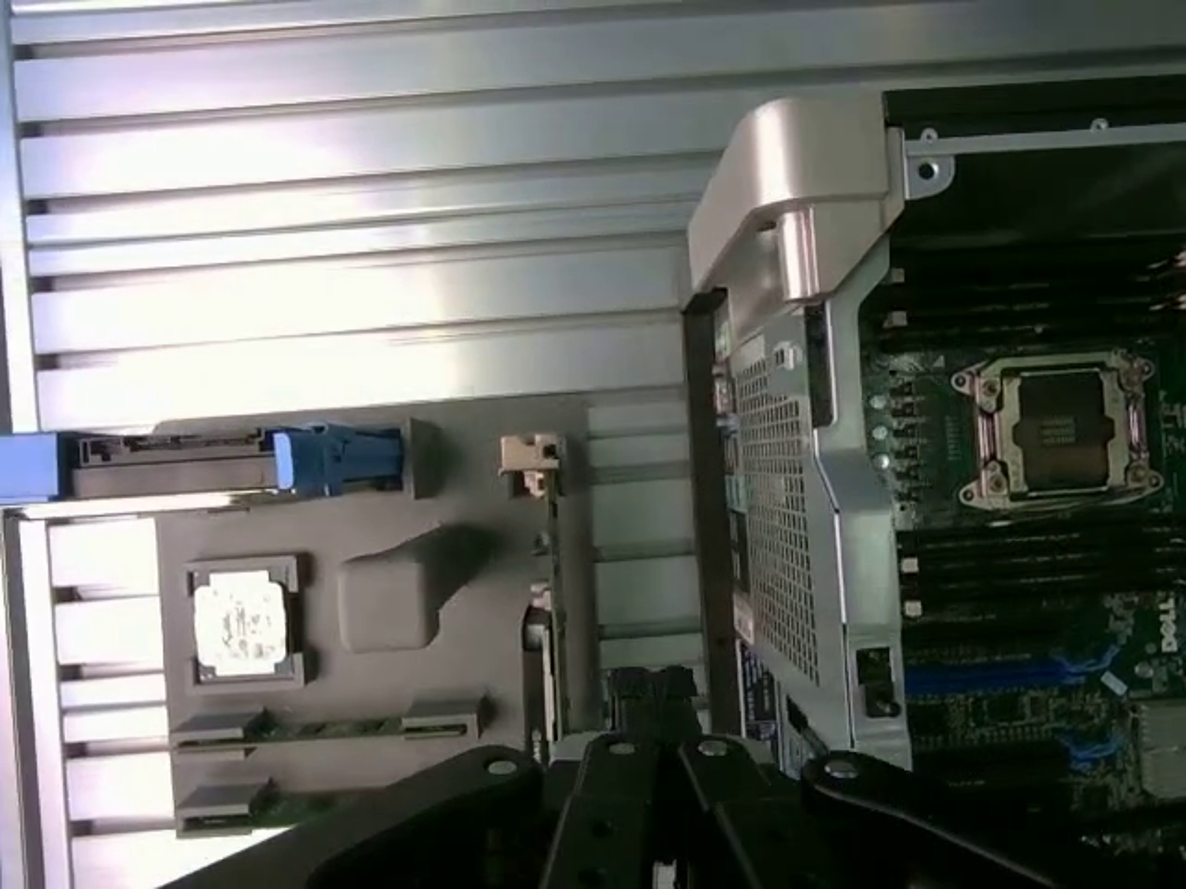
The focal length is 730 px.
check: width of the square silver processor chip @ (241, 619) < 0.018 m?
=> Nope.
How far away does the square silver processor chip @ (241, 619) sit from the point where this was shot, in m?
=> It's 0.345 m away.
